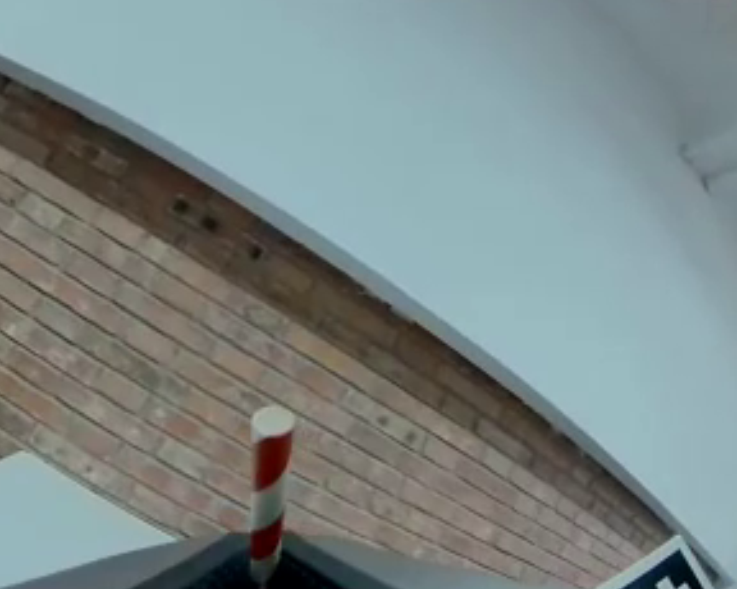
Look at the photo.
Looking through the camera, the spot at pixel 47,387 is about 0.600m away.
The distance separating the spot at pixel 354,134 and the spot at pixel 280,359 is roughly 0.522m.
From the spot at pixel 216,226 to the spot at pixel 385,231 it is 0.372m.
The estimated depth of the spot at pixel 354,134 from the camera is 0.837m.
